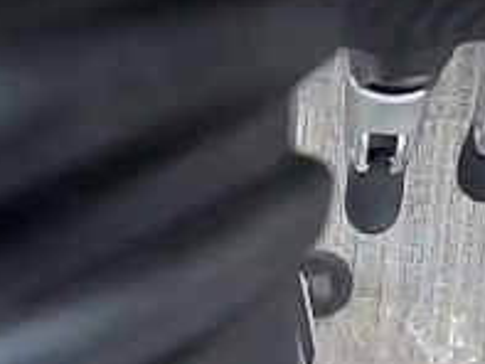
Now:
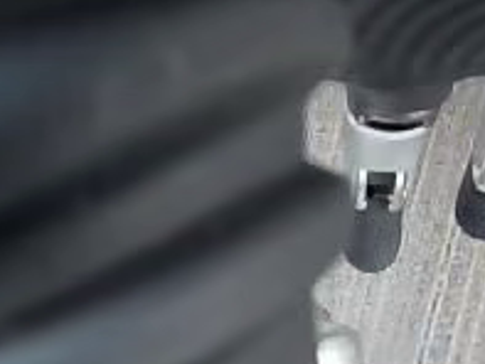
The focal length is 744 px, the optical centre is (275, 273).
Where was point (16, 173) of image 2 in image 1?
on the gripper
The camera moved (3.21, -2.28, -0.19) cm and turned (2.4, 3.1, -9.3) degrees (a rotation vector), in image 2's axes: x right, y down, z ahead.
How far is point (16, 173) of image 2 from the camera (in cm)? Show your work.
In image 1: it moves with the camera, so can't triangulate
Depth ≈ 5.2 cm
